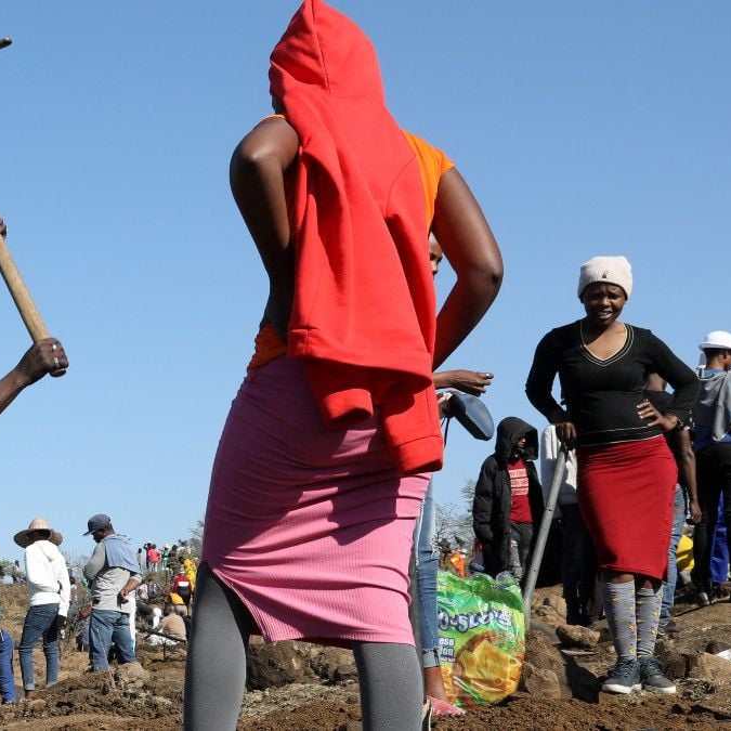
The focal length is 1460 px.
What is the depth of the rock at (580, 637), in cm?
918.8
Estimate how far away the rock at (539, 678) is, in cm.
658.6
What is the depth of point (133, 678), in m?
11.36
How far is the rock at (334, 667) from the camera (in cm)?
839.1
